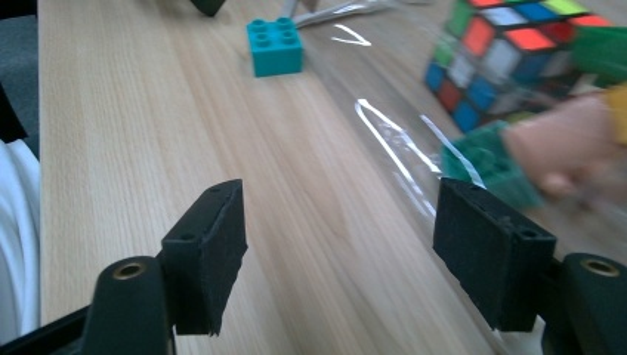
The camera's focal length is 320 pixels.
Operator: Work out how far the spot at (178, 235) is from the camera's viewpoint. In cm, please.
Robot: 6.6 centimeters.
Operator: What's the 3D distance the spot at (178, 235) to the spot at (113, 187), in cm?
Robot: 11.5 centimeters.
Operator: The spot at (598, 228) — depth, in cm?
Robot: 15.3 centimeters.
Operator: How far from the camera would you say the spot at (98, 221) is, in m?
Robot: 0.146 meters.
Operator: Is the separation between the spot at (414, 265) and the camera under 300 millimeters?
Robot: Yes.
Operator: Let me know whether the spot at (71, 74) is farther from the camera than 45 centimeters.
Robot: No.
